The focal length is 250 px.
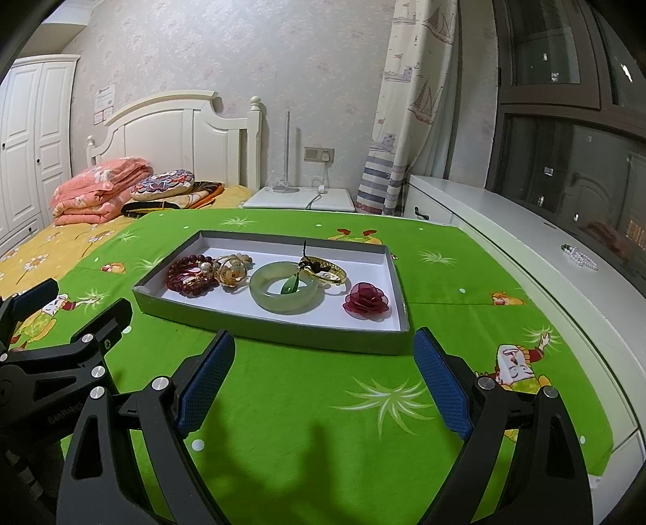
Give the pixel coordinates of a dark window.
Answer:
(565, 141)

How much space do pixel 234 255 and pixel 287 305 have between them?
11.8 cm

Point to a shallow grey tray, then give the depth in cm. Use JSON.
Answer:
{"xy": [263, 327], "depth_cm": 21.1}

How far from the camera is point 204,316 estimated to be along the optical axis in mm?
214

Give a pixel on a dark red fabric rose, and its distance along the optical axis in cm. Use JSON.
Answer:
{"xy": [365, 303], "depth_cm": 25.4}

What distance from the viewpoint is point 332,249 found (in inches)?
13.96

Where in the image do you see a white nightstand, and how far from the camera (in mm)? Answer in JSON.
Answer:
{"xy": [299, 200], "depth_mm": 1195}

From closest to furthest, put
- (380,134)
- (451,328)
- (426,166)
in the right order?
(451,328)
(426,166)
(380,134)

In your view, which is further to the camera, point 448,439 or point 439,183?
point 439,183

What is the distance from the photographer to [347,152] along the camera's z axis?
1354 millimetres

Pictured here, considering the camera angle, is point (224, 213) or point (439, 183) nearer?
point (224, 213)

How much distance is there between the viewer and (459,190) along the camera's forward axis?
747 millimetres

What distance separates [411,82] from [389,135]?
1.081ft

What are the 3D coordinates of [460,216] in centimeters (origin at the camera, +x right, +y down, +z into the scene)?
(34.0, -12.7, 55.1)

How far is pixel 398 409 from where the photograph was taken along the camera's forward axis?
6.61 inches

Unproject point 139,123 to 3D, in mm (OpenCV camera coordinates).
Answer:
(-1267, -979, 1137)

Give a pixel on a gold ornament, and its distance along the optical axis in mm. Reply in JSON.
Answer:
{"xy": [232, 271], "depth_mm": 288}

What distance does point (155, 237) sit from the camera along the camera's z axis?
0.405 meters

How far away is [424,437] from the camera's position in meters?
0.145

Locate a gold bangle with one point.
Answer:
(329, 273)

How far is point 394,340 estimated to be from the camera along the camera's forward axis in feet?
0.676

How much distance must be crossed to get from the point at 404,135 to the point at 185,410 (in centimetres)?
98.9

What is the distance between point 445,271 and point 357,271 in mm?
144
